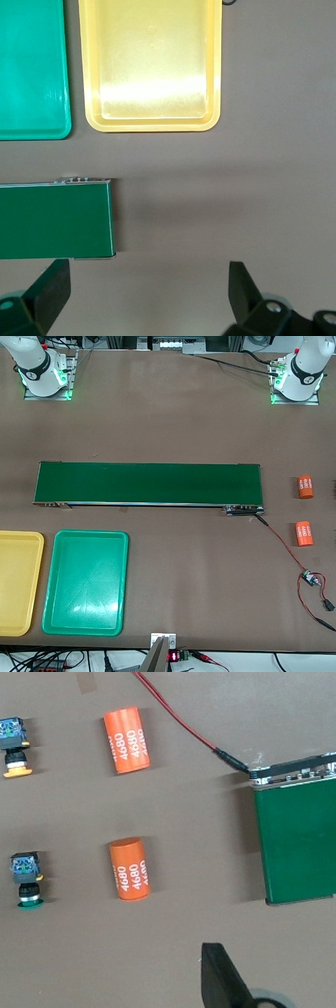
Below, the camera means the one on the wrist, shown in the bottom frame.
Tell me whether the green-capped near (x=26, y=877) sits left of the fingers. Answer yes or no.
yes

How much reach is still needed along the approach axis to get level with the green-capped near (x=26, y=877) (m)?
0.40 m

